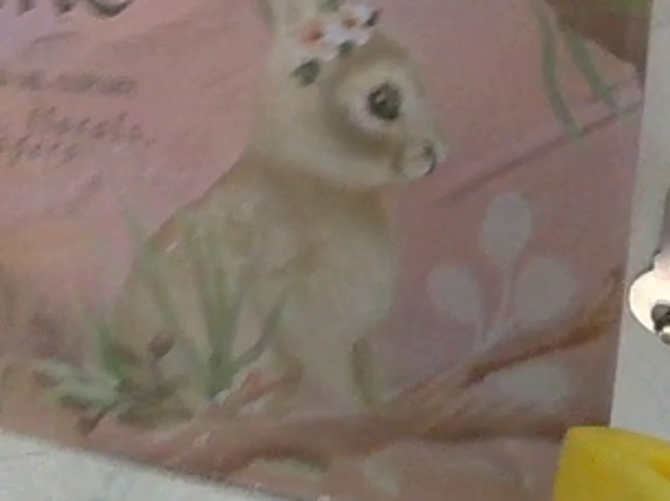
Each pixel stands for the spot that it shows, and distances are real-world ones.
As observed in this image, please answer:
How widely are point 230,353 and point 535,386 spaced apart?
40 mm

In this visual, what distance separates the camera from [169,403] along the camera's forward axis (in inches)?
4.97

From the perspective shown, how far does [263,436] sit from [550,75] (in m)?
0.06

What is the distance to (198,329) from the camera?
0.397 ft

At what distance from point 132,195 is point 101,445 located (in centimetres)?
4.1

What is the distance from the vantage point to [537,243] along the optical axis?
103 mm

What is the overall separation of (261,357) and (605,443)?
47 mm

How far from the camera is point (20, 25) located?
114 mm

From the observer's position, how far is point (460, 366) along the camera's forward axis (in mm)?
111

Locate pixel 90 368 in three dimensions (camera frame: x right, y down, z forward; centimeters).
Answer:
(-3.7, 1.8, 12.9)

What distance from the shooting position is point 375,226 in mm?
108

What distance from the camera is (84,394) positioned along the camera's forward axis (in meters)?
0.13

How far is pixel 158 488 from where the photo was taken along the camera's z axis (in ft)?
0.81

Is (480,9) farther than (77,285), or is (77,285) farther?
(77,285)

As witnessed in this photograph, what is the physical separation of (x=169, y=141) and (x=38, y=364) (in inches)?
1.75

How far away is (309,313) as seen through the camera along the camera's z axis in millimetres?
115

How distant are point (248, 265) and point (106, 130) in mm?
27

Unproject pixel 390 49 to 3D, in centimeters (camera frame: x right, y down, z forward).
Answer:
(0.6, -2.4, 10.0)

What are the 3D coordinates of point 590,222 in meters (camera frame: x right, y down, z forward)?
(0.029, -0.003, 0.101)
